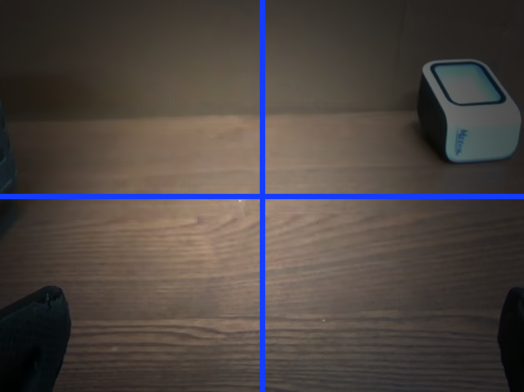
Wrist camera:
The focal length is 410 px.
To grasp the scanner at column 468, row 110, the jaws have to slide right.
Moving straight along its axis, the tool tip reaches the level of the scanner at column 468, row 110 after 371 millimetres.
